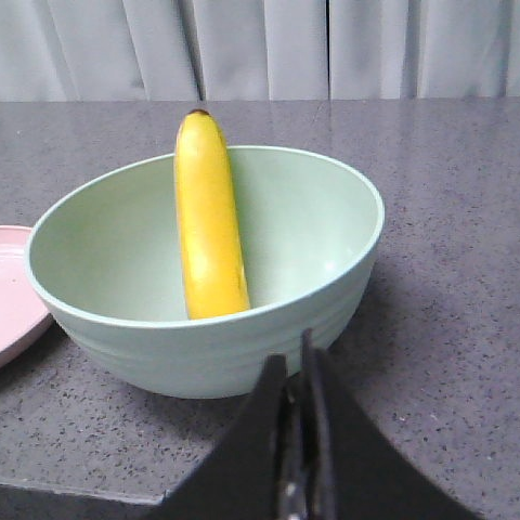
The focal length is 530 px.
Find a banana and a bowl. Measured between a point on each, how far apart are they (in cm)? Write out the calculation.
Banana: at (209, 222), depth ≈ 33.9 cm
Bowl: at (302, 315), depth ≈ 24.1 cm
Offset in the image plane ≈ 7.3 cm
Depth offset = 33.9 − 24.1 = 9.8 cm
Total distance = √(offset in the image plane² + depth offset²) = √(7.3² + 9.8²) = 12.2 cm
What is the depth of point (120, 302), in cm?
34.8
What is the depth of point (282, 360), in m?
0.11
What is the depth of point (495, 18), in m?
0.69
